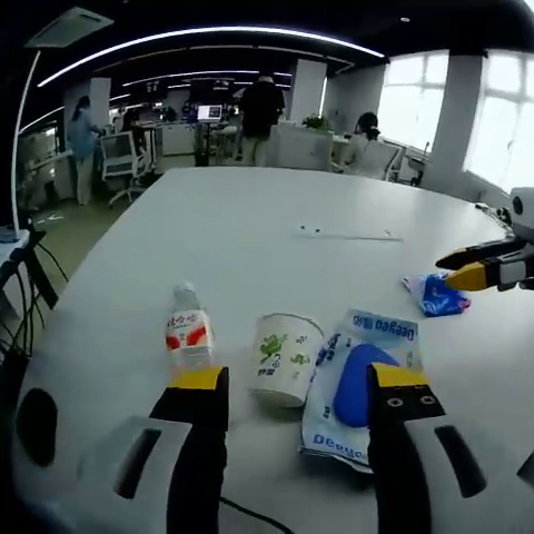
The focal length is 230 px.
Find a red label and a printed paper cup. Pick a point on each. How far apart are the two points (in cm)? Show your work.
Red label: at (191, 338), depth ≈ 20.0 cm
Printed paper cup: at (287, 355), depth ≈ 19.9 cm
Gap across the image ≈ 9.2 cm
Depth gap = 20.0 - 19.9 = 0.1 cm
Total distance = sqrt(gap across the image^2 + depth gap^2) = sqrt(9.2^2 + 0.1^2) = 9.2 cm
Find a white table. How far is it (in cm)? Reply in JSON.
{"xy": [246, 245], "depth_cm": 44.2}
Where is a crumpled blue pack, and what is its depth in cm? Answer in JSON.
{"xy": [436, 294], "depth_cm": 37.7}
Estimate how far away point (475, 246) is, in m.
0.24
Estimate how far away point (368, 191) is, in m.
0.87
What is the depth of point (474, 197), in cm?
203.2
